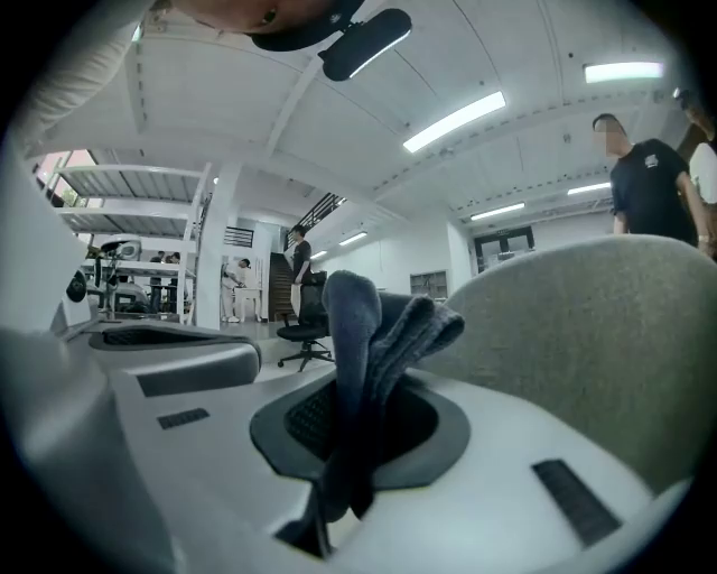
1. If you measured from the camera, would pixel column 318, row 137 or pixel column 418, row 184 be closer?
pixel column 318, row 137
2. Which of these is closer to the viewer: pixel column 336, row 224 or pixel column 270, row 170?
pixel column 270, row 170
3. Depth estimate for pixel column 362, row 149, please. Answer in m. Leave out the unit.
2.02
4. Compared with pixel column 366, row 264, is pixel column 287, row 350 closer to the camera? Answer yes or no.
yes
